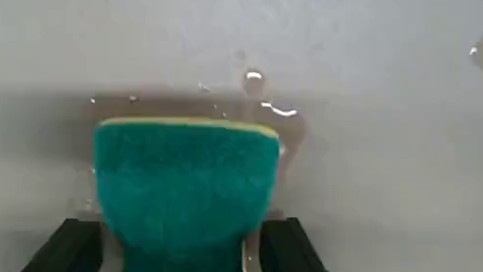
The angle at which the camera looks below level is 79 deg.
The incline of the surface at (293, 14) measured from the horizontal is 0 deg.
